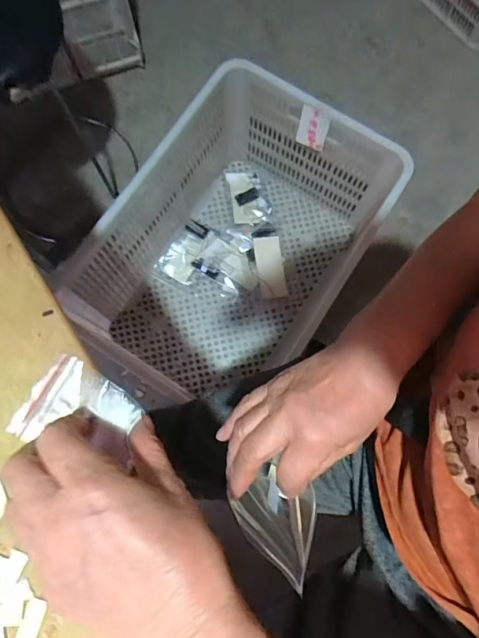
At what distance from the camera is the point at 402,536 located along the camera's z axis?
38.1 centimetres

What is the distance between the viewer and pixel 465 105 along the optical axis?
121.6cm

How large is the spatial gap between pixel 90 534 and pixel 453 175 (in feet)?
4.218

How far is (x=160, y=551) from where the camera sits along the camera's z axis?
20.3 cm

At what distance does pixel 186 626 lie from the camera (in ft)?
0.629

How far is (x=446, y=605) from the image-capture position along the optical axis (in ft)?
1.170

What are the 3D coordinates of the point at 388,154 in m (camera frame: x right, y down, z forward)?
(0.286, -0.318, 0.838)

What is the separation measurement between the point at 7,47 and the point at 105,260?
475 millimetres

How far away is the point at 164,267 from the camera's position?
108.7 cm

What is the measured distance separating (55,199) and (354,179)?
737 millimetres

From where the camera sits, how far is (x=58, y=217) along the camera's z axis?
3.687 feet

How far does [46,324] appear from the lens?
29.8cm

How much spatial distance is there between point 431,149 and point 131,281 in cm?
89.8

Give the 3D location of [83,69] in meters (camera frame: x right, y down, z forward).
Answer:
(-0.410, -0.656, 1.143)

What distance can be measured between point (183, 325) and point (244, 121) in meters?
0.517

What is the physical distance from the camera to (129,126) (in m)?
1.251

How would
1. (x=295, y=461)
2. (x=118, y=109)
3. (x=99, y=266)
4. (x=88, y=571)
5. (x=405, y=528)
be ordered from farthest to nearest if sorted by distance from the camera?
(x=118, y=109)
(x=99, y=266)
(x=405, y=528)
(x=295, y=461)
(x=88, y=571)

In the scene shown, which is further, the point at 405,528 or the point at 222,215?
the point at 222,215

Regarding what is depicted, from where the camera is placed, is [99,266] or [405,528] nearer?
[405,528]

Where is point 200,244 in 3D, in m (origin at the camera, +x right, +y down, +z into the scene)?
(-0.098, -0.187, 1.098)

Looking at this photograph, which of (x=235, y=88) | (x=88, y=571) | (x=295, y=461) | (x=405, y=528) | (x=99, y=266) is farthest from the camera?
(x=235, y=88)

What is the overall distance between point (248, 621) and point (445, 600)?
246mm
